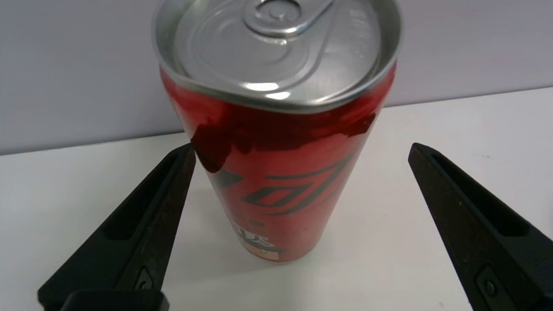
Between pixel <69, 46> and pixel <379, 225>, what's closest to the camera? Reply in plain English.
Closer: pixel <69, 46>
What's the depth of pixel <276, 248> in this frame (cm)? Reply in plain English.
It's roughly 14.0 cm from the lens.
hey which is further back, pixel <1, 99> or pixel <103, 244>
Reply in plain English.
Pixel <1, 99>, by depth.
